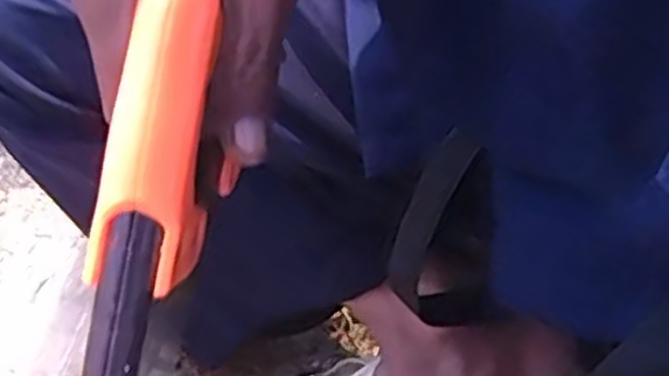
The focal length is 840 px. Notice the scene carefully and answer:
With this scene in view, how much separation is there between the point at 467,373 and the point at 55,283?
345 millimetres

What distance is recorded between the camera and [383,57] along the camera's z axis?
1.431ft

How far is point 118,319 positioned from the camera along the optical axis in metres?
0.27

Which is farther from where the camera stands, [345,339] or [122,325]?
[345,339]

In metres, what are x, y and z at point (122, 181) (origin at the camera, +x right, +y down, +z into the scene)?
(-0.068, -0.002, 0.261)

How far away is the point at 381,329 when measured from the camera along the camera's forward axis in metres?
0.54

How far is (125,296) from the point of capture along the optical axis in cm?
26.8

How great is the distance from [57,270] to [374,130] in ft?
1.18

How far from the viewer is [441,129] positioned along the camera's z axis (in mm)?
427

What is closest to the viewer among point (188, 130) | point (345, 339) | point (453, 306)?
point (188, 130)

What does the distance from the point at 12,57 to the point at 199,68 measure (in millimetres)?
248

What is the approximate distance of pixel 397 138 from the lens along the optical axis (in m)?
0.44

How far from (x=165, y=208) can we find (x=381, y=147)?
0.20m

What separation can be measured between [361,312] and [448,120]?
6.62 inches

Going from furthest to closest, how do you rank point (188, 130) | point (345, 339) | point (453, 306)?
point (345, 339) → point (453, 306) → point (188, 130)

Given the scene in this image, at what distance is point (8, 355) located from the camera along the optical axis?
647 mm

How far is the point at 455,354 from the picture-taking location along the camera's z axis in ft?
1.75

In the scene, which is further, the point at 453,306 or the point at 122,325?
the point at 453,306

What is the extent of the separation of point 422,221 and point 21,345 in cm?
38.3

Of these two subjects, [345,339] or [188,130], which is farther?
[345,339]

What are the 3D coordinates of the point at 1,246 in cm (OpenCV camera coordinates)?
(-28.3, 5.0, 68.7)

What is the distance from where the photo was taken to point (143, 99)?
263 millimetres

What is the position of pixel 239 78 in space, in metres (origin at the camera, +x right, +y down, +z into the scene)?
(-0.032, -0.036, 0.277)
